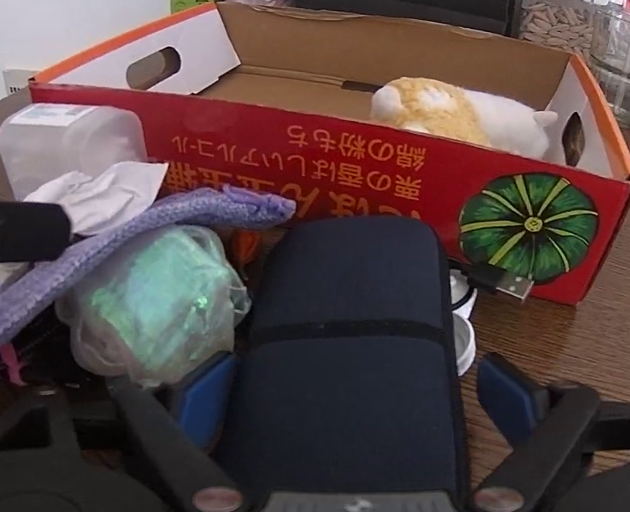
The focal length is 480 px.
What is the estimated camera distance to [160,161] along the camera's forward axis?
0.24 metres

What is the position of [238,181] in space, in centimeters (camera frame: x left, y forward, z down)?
(3.8, 23.1, -3.6)

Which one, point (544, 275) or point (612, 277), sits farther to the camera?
point (612, 277)

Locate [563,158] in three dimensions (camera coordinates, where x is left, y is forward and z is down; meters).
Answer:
(-0.158, 0.274, -0.063)

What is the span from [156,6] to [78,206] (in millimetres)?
752

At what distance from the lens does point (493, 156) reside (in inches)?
6.91

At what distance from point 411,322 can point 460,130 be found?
126 mm

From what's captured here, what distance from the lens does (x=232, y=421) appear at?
132 millimetres

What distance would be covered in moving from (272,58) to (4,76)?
3.672ft

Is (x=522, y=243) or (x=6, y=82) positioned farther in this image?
(x=6, y=82)

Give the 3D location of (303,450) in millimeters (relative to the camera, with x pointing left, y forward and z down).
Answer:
(4, 116, 50)

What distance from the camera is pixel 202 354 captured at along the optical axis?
0.15 meters

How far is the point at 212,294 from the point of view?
0.15 meters

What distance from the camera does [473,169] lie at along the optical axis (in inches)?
7.17

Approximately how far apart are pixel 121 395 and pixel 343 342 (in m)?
0.07

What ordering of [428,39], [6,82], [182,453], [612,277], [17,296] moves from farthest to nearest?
[6,82], [428,39], [612,277], [17,296], [182,453]

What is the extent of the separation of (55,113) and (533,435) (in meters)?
0.24

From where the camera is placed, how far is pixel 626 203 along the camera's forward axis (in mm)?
168

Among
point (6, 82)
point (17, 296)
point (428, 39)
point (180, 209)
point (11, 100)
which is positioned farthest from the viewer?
point (6, 82)

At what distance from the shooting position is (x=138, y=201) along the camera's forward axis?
19.6 cm

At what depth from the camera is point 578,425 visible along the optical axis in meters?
0.07

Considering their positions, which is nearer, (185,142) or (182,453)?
(182,453)

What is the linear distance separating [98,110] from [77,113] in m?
0.01
